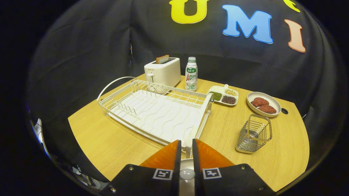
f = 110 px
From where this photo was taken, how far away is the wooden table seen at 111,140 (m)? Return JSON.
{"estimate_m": 0.312}

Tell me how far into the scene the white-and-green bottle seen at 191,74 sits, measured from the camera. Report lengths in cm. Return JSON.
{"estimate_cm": 51.0}

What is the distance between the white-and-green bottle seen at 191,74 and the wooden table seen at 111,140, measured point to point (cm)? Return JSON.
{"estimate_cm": 46.8}

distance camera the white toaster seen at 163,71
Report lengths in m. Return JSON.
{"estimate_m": 0.479}

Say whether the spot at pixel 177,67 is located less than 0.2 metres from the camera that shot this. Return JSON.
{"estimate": false}

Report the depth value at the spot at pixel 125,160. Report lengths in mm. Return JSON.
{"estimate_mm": 244}

